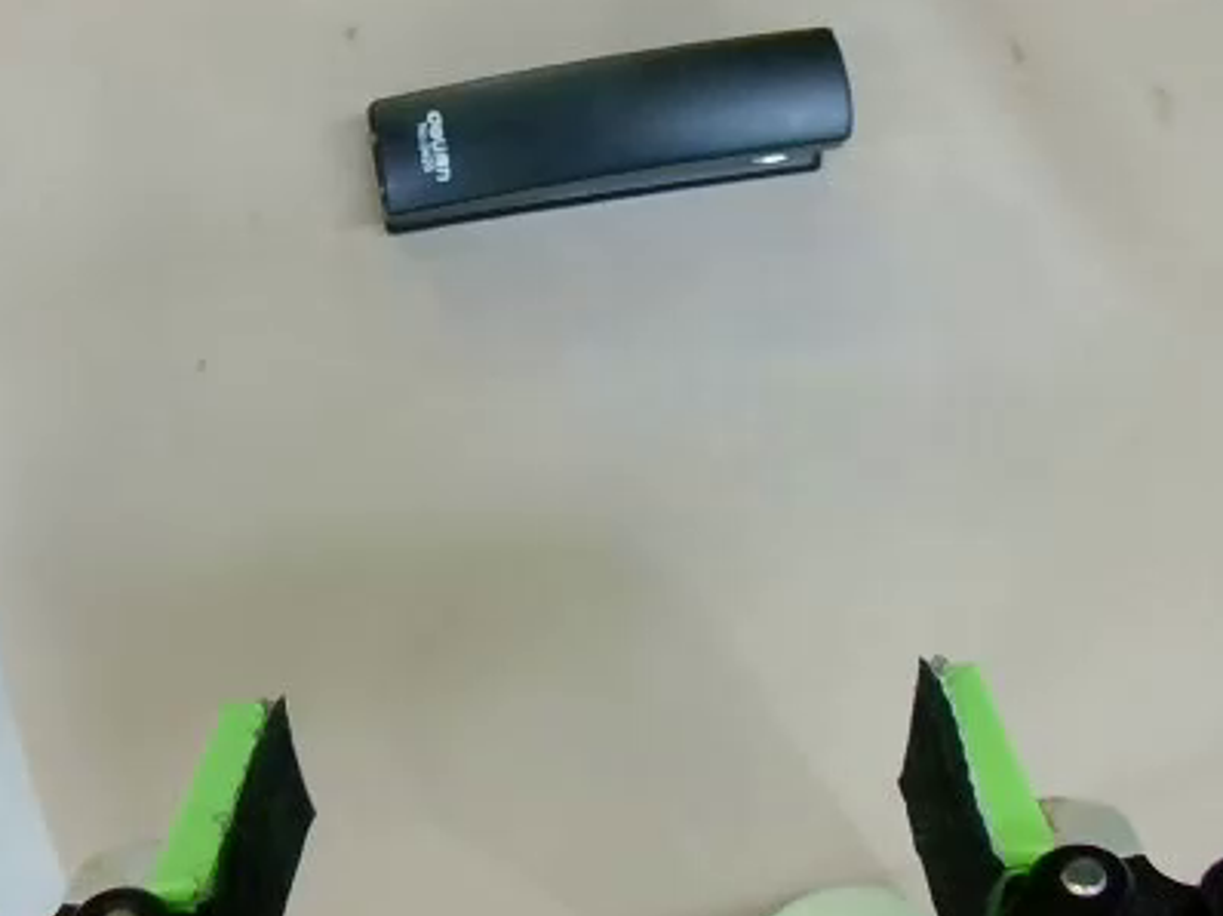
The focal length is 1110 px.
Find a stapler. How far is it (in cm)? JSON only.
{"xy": [603, 127], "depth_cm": 24.9}
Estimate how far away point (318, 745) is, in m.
0.298
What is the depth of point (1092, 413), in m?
0.312
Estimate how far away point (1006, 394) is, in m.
0.309
